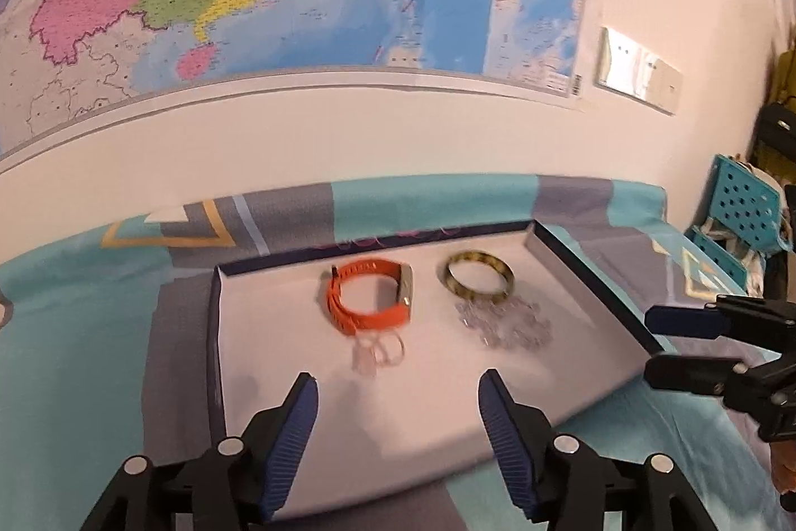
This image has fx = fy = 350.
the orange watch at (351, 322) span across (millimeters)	60
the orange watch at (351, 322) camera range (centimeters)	22.2
